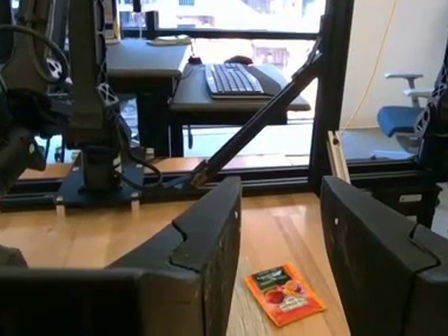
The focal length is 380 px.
Q: How far is it, along the gripper's heading, from the fingertips to the orange sachet in mm?
A: 240
Q: As viewed from the wrist camera, by how much is the orange sachet above or below the gripper's line in mm?
A: down: 261
